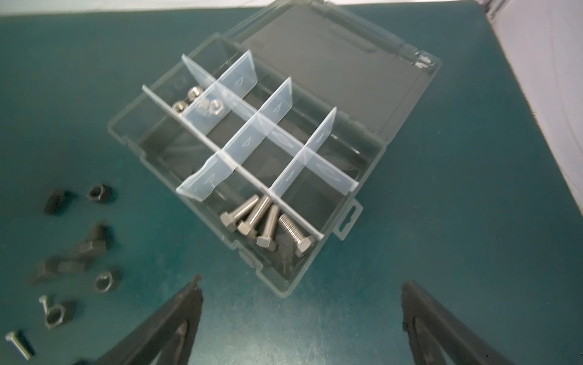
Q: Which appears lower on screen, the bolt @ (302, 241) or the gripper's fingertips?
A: the gripper's fingertips
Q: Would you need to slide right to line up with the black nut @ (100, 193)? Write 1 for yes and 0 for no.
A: 0
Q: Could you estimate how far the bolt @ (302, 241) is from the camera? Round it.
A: 24 cm
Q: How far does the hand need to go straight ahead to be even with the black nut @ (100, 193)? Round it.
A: 18 cm
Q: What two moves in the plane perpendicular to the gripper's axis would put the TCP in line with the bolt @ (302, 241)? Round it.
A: right by 1 cm / down by 8 cm
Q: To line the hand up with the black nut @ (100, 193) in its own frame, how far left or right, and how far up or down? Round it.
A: left by 27 cm / down by 6 cm
